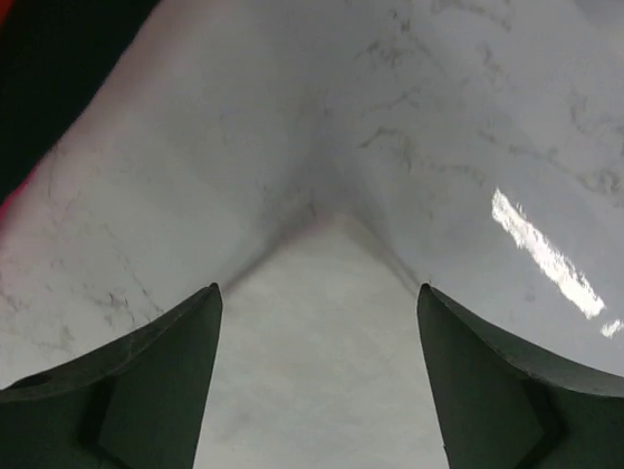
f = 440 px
### What's the camera depth reading for the white cloth @ (316, 373)?
approximately 0.192 meters

### Give me the range from the camera to the surface at (435, 286).
approximately 0.169 meters

### Distance from the surface at (526, 24) to the white cloth @ (316, 373)?
approximately 0.156 meters

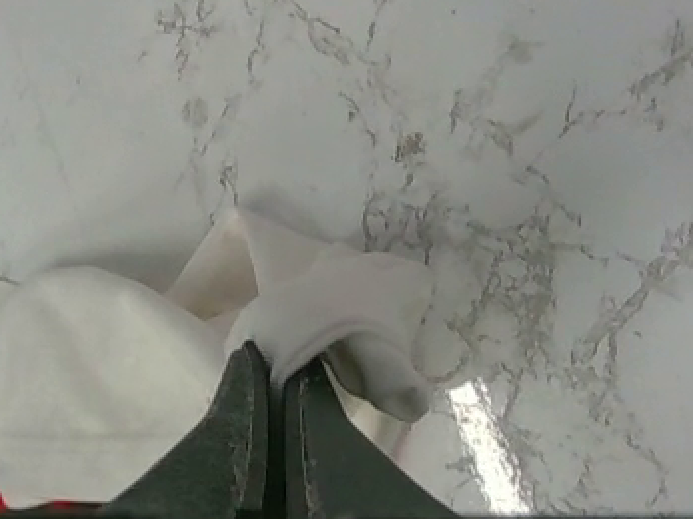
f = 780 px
### What's the camera depth reading for the surface at (608, 124)?
approximately 0.259 meters

### Give me the range from the camera to the shirt @ (82, 382).
approximately 0.319 meters

### Distance from the surface at (72, 208) to the surface at (608, 124)?
approximately 0.236 meters

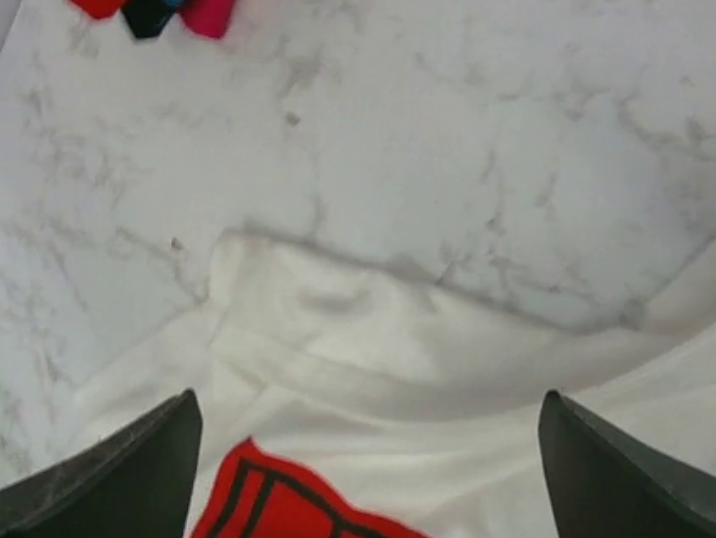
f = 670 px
### What's the camera depth reading for the surface at (572, 38)?
approximately 0.308 meters

### Give me the range from the camera to the surface at (29, 508).
approximately 0.084 meters

### Distance from the surface at (572, 38) to the surface at (245, 258)?
approximately 0.228 meters

